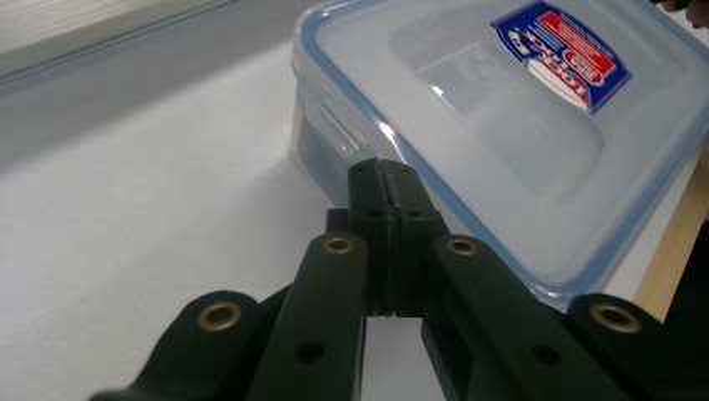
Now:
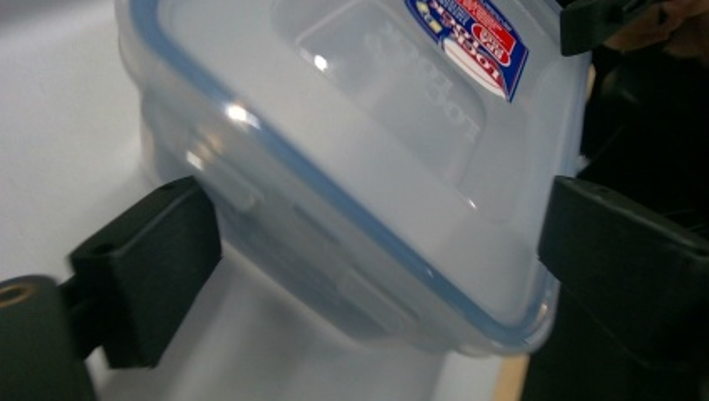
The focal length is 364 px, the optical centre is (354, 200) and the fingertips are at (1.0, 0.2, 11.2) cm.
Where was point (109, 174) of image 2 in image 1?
[268, 154]
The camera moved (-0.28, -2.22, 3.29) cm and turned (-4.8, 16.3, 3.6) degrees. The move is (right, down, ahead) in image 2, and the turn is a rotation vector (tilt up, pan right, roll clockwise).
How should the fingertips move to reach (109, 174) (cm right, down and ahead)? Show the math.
Match in image 1: (268, 154)
Lens distortion: small
Without the rotation = (268, 154) rotated by (4.8, -16.3, -3.6) degrees = (141, 125)
Disparity in y = 125 - 174 = -49 px
Pixels from centre = 125 - 200 = -75 px
Depth = (focal length · move down - pixels from centre · move ahead) / disparity = (364 · (-2.22) - (-75) · 3.29) / (-49) = (-808.08 - (-246.75)) / (-49) = -561.33 / (-49) = 11.5 cm
Right of the camera = (x - centre x) · depth / focal length = (109 - 354) · 11.5 / 364 = -7.7 cm
Down from the camera = (y - centre y) · depth / focal length = (174 - 200) · 11.5 / 364 = -0.8 cm
Offset = (right, down, depth) - fingertips = (-7.7, -0.8, 11.5) - (1.0, 0.2, 11.2) = (-8.7, -1.0, 0.3) cm
Between the fingers? no
